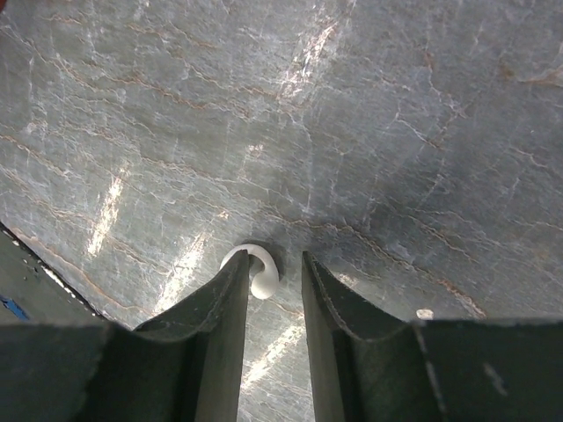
Is the surface at (383,189) further back in the scene than the surface at (319,306)? Yes
Pick the farther one: the surface at (223,311) or the surface at (77,160). surface at (77,160)
Please tell me the depth of the surface at (440,304) as seen from the camera. Answer in cm. Just the number. 13.7
Does the surface at (259,308) lie farther from the camera than the surface at (485,225)? Yes
What's the length of the vector from the surface at (319,306) to the surface at (383,189), in cm? Just the number. 6.1
